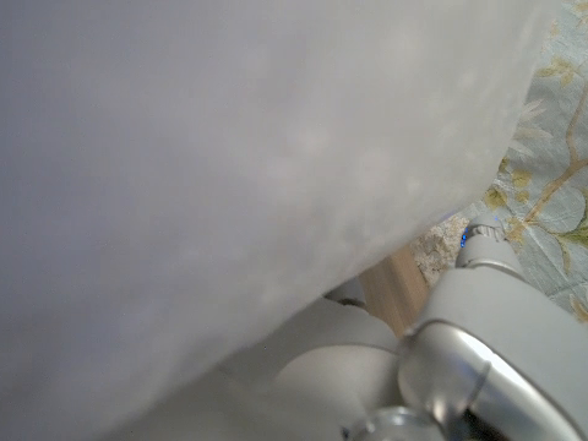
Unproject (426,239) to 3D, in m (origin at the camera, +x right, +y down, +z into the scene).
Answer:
(0.241, 0.032, 0.461)

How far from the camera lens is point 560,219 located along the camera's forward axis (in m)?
0.338

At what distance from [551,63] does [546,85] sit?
3.5 centimetres

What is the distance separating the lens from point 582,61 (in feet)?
1.130

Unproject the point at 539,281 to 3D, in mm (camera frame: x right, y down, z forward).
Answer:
(344, 78, 334)

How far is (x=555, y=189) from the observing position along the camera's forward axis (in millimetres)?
348

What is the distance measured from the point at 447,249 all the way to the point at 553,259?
0.139m

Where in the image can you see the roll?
(205,172)

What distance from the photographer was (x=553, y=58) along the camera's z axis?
370mm

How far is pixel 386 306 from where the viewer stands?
0.285 m

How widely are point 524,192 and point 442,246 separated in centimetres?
14.1

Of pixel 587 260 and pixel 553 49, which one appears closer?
pixel 587 260

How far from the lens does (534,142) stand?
37.0cm

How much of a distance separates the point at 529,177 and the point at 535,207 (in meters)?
0.046

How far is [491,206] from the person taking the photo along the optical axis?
402 millimetres

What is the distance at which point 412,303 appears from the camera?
35.1 cm
